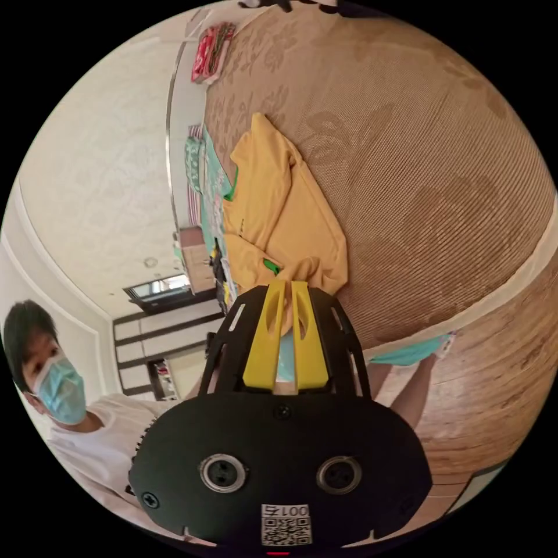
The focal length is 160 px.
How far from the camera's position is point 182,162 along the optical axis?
116.1 centimetres

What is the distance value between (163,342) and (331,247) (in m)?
3.73

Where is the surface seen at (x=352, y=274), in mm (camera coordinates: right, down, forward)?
(83, -12, 178)

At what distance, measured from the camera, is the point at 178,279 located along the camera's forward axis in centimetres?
269.8

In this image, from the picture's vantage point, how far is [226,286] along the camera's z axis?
2.972 feet

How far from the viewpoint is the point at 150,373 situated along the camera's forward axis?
2.37 meters

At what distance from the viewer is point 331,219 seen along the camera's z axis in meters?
0.19

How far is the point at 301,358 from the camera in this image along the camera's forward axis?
68 millimetres

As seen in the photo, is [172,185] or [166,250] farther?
[166,250]

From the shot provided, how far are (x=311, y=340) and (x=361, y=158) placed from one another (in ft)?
0.63

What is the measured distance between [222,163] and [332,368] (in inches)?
33.17

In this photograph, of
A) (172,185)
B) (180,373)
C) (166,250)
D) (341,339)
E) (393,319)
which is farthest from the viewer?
(180,373)

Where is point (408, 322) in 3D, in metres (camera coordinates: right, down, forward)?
(0.117, 0.034, 0.119)

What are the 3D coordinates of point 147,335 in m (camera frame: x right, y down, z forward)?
(-2.788, 1.059, 2.663)

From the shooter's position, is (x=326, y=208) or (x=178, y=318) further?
(x=178, y=318)

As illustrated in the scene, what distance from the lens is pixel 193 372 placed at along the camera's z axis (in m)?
2.88

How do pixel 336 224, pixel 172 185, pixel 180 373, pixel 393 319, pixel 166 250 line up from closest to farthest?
pixel 393 319
pixel 336 224
pixel 172 185
pixel 166 250
pixel 180 373

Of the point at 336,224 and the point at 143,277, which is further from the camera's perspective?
the point at 143,277

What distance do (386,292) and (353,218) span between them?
0.297 ft

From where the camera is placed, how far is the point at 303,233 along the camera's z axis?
0.24m

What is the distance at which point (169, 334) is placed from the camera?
2.84 meters

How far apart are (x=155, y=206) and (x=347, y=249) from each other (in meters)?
2.11

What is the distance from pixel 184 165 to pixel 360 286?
6.197 feet
